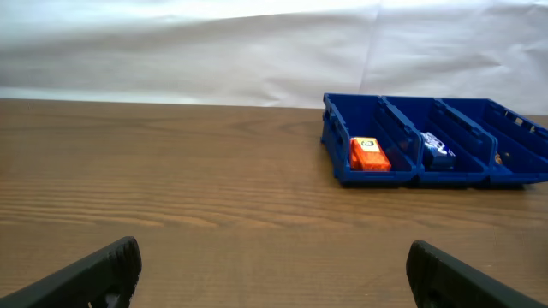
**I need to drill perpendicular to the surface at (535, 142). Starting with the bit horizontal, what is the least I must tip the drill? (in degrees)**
2 deg

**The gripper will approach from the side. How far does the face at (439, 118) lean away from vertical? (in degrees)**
1 deg

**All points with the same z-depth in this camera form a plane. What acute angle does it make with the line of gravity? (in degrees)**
33 deg

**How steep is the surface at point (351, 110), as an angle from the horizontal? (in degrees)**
87 deg

